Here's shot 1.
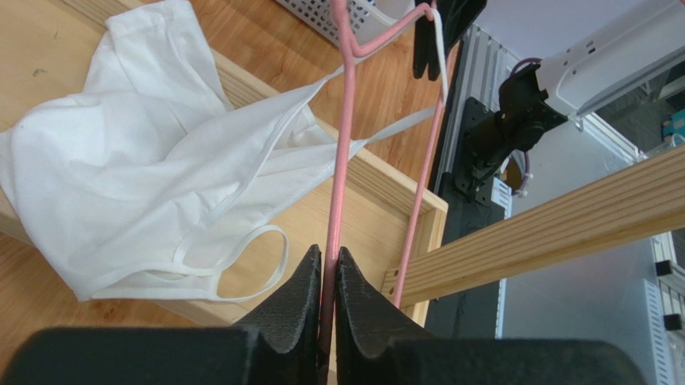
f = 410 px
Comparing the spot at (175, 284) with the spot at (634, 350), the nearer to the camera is the spot at (175, 284).
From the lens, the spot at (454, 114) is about 663 mm away.
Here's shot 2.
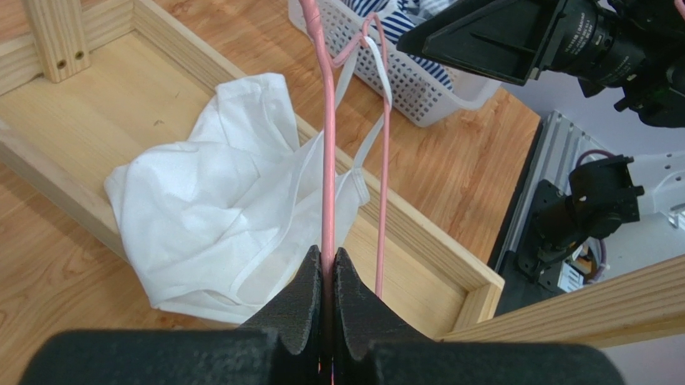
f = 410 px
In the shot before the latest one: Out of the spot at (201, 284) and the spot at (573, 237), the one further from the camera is the spot at (201, 284).
